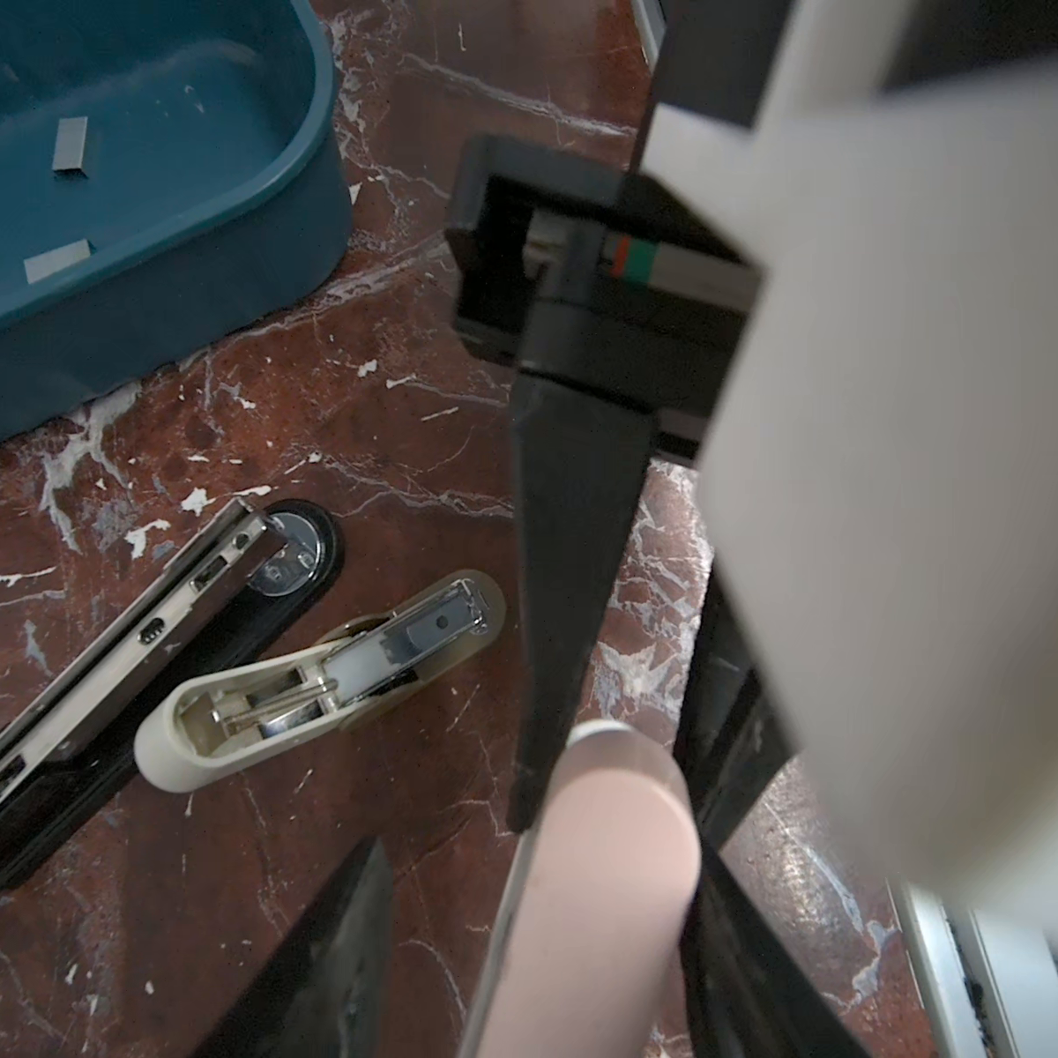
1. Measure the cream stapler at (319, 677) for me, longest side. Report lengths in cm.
Estimated 11.6 centimetres.
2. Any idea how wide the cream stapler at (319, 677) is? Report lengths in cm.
Something like 2.5 centimetres.
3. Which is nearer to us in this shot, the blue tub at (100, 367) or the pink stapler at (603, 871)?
The nearer one is the pink stapler.
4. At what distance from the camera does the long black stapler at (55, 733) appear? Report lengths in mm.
The long black stapler at (55, 733) sits about 182 millimetres away.
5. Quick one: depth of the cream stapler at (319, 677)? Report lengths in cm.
That's 18.8 centimetres.
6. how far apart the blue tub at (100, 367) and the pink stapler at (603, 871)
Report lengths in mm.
About 239 millimetres.
